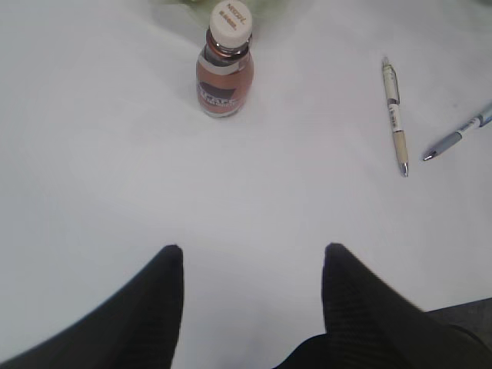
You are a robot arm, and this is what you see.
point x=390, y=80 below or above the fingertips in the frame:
above
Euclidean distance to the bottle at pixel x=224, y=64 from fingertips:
9.4 inches
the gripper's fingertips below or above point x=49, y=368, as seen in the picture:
above
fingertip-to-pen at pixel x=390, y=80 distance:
16.4 inches
